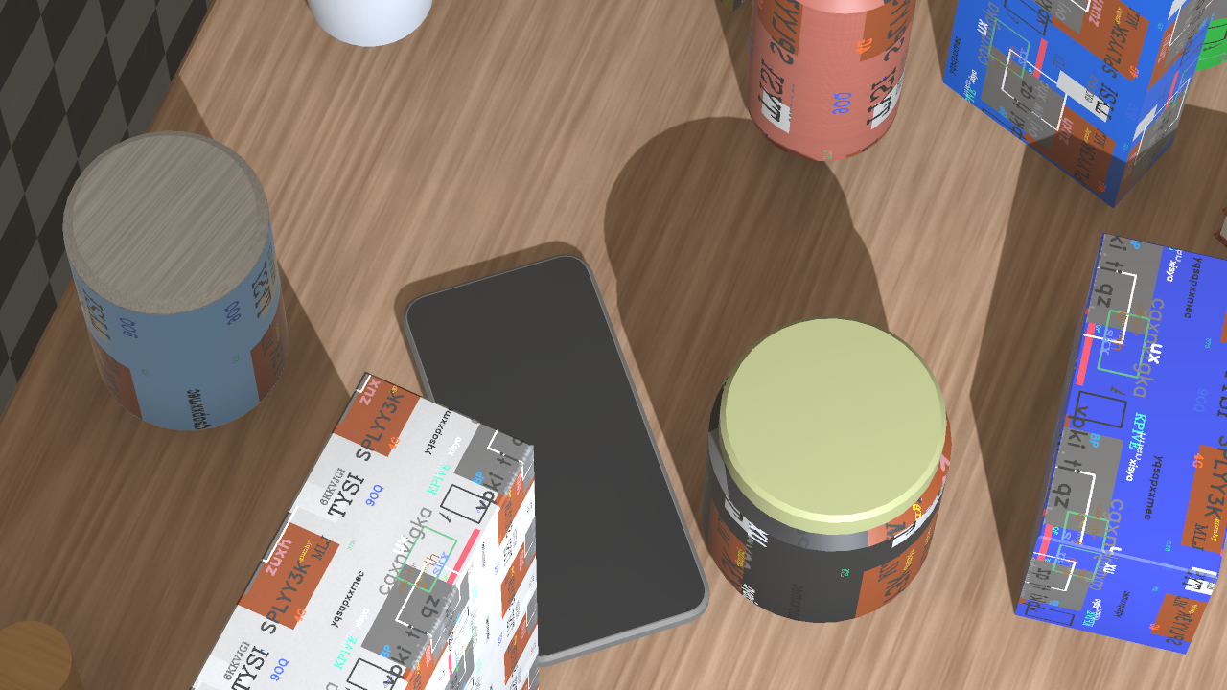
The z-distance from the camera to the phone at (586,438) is 4.6 ft.
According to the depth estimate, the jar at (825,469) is 4.3 ft from the camera.
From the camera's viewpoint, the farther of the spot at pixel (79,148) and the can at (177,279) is the spot at pixel (79,148).
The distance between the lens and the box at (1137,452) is 4.3 ft.
